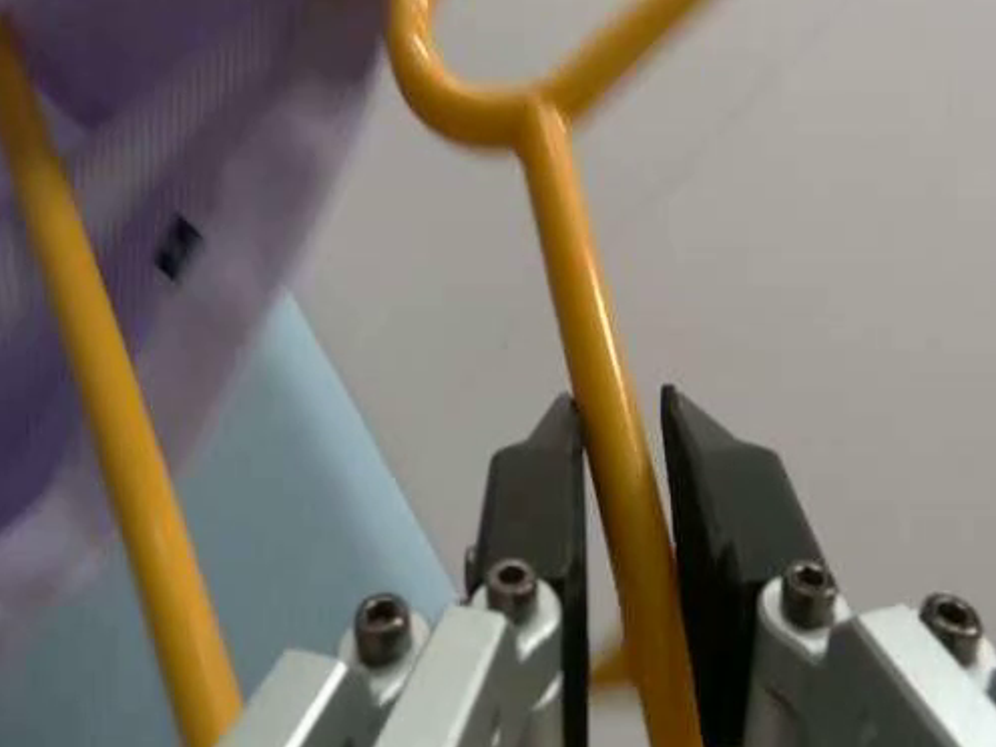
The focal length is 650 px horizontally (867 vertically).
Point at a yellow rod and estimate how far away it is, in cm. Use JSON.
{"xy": [623, 454], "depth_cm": 12.3}
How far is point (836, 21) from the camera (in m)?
0.73
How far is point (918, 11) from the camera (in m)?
0.73
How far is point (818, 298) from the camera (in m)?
0.71
